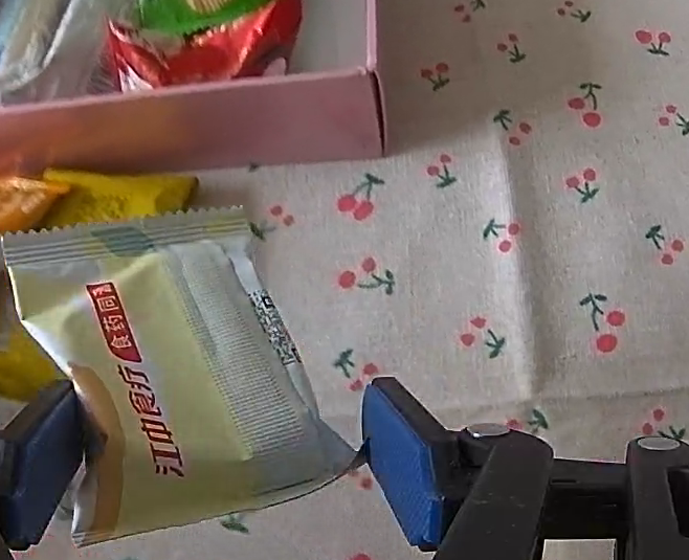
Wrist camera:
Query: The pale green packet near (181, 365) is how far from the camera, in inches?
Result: 5.1 inches
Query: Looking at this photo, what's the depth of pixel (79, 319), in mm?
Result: 128 millimeters
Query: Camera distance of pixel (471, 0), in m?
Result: 0.280 meters
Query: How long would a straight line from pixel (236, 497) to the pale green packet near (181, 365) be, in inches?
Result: 1.0 inches
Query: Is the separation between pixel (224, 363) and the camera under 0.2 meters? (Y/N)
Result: Y
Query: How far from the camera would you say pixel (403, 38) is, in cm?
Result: 28.2 centimeters
